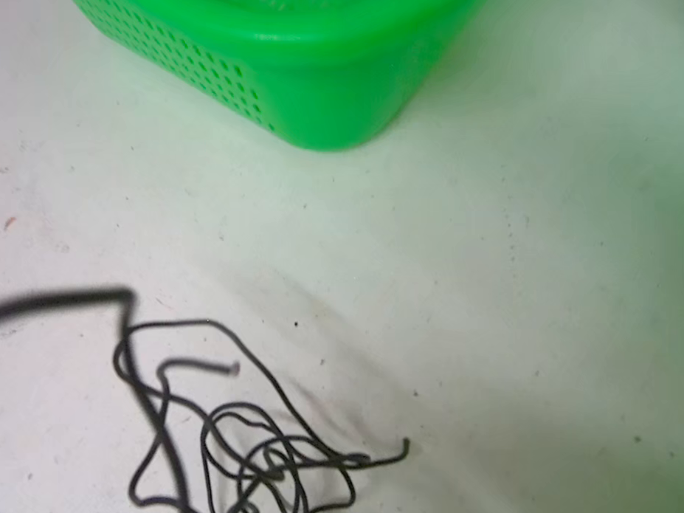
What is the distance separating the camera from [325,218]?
0.736 feet

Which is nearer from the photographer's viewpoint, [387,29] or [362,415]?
[387,29]

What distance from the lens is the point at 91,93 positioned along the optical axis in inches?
10.42

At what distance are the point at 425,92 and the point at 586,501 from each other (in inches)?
6.73

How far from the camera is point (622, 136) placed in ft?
0.78

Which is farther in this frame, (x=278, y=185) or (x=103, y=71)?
(x=103, y=71)

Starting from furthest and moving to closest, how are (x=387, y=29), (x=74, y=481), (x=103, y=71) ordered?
1. (x=103, y=71)
2. (x=74, y=481)
3. (x=387, y=29)

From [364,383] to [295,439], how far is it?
0.03 metres

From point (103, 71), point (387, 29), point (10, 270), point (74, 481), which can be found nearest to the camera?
point (387, 29)

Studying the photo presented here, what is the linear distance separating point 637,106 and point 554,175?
48 millimetres

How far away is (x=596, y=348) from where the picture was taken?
19.8 cm

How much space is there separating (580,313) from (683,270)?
0.04 meters

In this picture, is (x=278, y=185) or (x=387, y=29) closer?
(x=387, y=29)

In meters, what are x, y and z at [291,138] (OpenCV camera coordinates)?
(-0.025, -0.049, 0.224)

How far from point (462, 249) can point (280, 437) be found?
0.10m

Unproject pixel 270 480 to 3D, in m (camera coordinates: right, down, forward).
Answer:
(-0.027, 0.077, 0.178)

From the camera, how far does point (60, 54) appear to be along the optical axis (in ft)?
0.92

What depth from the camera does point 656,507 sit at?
0.576 ft

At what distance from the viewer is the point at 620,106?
243 mm

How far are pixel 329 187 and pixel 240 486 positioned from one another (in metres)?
0.12

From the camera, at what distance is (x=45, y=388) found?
19.3 centimetres

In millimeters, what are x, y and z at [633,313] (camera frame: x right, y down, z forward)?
(102, 20, 203)

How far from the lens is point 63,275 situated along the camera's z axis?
216 millimetres
